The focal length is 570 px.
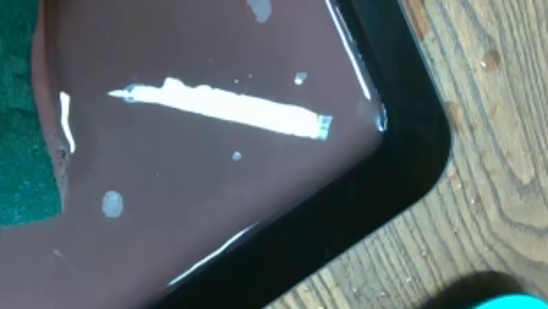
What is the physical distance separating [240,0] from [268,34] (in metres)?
0.017

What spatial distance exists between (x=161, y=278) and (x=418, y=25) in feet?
0.517

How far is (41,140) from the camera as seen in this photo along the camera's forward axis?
192 millimetres

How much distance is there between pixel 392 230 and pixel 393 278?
0.093ft

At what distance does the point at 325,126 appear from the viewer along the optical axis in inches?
9.79

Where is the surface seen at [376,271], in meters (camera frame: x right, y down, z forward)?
(0.052, 0.059, 0.292)

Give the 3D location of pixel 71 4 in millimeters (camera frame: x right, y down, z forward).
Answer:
(-71, -53, 200)

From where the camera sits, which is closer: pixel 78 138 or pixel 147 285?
pixel 78 138

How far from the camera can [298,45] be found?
23.3 cm

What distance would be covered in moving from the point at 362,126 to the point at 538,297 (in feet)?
0.572

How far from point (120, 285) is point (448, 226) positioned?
0.166 m

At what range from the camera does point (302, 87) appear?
0.785ft

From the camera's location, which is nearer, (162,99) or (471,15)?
(162,99)

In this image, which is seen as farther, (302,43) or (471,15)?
(471,15)

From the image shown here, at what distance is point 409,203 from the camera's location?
0.757ft

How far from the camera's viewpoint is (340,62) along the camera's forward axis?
0.241 m

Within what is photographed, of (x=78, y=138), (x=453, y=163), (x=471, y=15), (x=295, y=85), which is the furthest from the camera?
(x=453, y=163)

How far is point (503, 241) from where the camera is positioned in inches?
12.37

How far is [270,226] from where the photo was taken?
255 millimetres

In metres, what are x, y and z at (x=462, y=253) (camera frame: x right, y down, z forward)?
(0.101, 0.053, 0.307)

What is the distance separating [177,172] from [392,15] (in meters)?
0.104

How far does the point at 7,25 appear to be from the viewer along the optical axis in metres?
0.175

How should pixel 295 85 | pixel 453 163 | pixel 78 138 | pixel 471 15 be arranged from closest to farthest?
pixel 78 138
pixel 295 85
pixel 471 15
pixel 453 163
